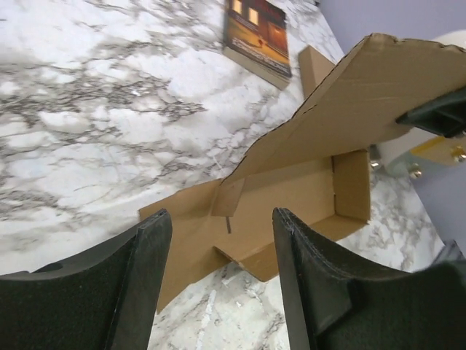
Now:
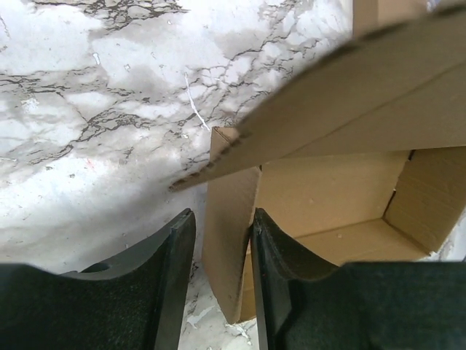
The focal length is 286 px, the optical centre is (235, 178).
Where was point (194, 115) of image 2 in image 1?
[216, 164]
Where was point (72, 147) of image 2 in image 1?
[157, 179]
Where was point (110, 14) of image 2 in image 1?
[170, 114]
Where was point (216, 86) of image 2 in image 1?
[226, 148]
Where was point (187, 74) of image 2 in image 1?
[210, 142]
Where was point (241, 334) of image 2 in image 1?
[255, 297]
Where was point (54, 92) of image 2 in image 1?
[149, 152]
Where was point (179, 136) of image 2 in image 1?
[208, 175]
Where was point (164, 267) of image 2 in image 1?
on the gripper
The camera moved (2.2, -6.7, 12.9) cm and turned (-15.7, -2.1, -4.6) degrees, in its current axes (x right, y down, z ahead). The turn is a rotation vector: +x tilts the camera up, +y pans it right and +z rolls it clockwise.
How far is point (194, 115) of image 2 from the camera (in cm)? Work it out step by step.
In image 1: (216, 164)
Lens distortion: small
Without the rotation = (216, 164) rotated by (15.7, 2.1, 4.6) degrees = (230, 81)
Shift in x = 230 - 194 = 36 px
Pixels from centre = 230 - 235 = -5 px
Depth = (focal length × move right - pixels from centre × move ahead) / shift = (286 × 2.2 - (-5) × 12.9) / 36 = (629.2 - (-64.5)) / 36 = 693.7 / 36 = 19.3 cm
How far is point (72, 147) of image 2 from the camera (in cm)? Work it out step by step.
In image 1: (157, 179)
Lens distortion: small
Without the rotation = (157, 179) rotated by (15.7, 2.1, 4.6) degrees = (169, 93)
Shift in x = 169 - 72 = 97 px
Pixels from centre = 169 - 235 = -66 px
Depth = (focal length × move right - pixels from centre × move ahead) / shift = (286 × 2.2 - (-66) × 12.9) / 97 = (629.2 - (-851.4)) / 97 = 1480.6 / 97 = 15.3 cm
